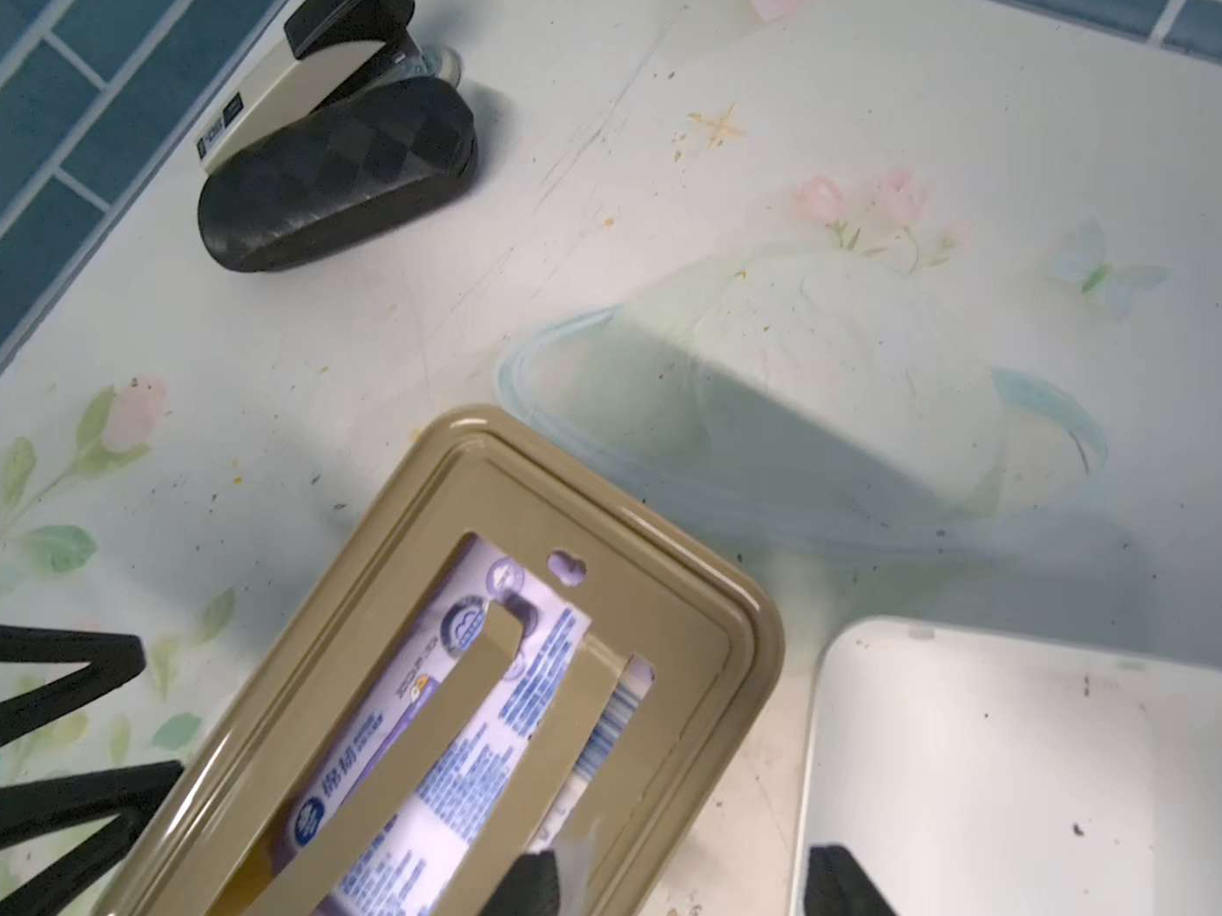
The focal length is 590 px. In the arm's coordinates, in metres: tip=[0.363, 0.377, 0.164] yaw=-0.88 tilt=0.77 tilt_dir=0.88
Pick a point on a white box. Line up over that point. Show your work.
White box: at (1043, 811)
Going straight down, the gripper lands at: (737, 784)
Error right in the picture ≈ 0.111 m
Error up in the picture ≈ -0.006 m
Picture right, in the arm's axes = (cos(yaw), sin(yaw)) = (cos(-0.88), sin(-0.88)) = (0.637, -0.771)
Picture up, in the arm's axes = (-sin(yaw), cos(yaw)) = (0.771, 0.637)
Move = error right × picture right + error up × picture up = 0.111 × (0.637, -0.771) + (-0.006) × (0.771, 0.637) = (0.066, -0.089) m
New position = tip + move = (0.363, 0.377) + (0.066, -0.089) = (0.429, 0.288) m
Distance to move = √(0.066² + (-0.089)²) = 0.111 m
Lined up already (within 0.02 m)? 0.111 ≥ 0.02, so no
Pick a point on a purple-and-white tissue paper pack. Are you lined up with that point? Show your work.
Purple-and-white tissue paper pack: at (445, 791)
Going straight down, the gripper lands at: (737, 784)
Error right in the picture ≈ -0.080 m
Error up in the picture ≈ 0.004 m
Picture right, in the arm's axes = (cos(yaw), sin(yaw)) = (cos(-0.88), sin(-0.88)) = (0.637, -0.771)
Picture up, in the arm's axes = (-sin(yaw), cos(yaw)) = (0.771, 0.637)
Move = error right × picture right + error up × picture up = -0.080 × (0.637, -0.771) + 0.004 × (0.771, 0.637) = (-0.048, 0.064) m
New position = tip + move = (0.363, 0.377) + (-0.048, 0.064) = (0.315, 0.441) m
Distance to move = √((-0.048)² + 0.064²) = 0.080 m
Lined up (within 0.02 m)? 0.080 ≥ 0.02, so no
